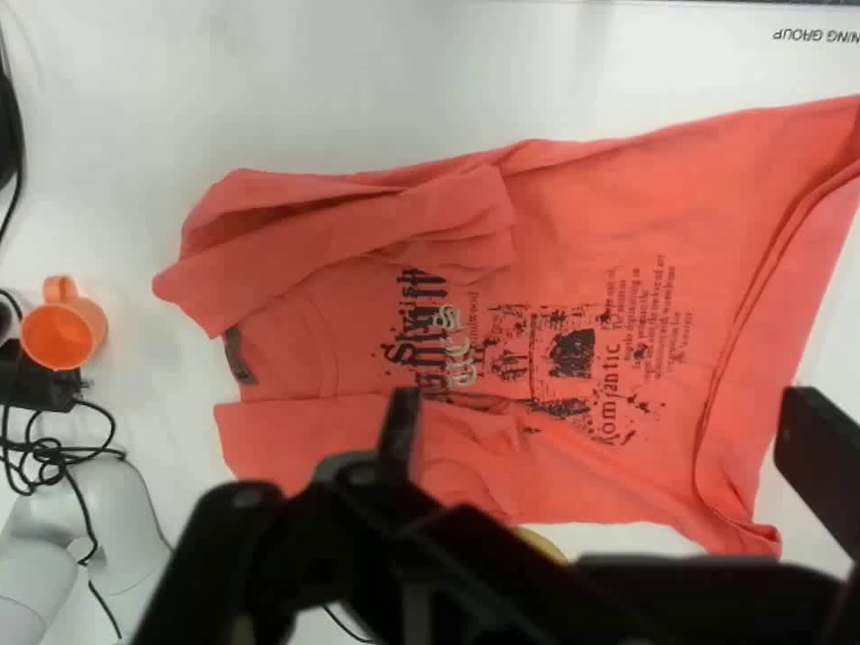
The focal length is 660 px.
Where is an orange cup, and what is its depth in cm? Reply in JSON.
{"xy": [63, 325], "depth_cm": 55.1}
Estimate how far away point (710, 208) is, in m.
0.472
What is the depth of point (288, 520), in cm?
10.9
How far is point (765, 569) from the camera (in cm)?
9.4
